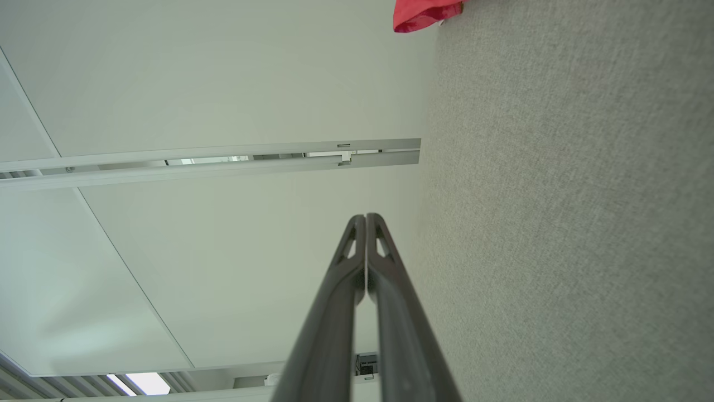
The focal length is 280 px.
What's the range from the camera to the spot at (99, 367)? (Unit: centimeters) ~123.3 centimeters
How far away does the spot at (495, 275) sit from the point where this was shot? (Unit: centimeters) ~22.4 centimeters
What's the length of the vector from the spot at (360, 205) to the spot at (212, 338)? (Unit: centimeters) ~89.7 centimeters
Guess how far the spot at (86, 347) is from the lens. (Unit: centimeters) ~113.3 centimeters
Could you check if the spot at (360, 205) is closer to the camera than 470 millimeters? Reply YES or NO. NO
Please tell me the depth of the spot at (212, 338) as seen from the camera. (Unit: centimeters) ~115.4 centimeters
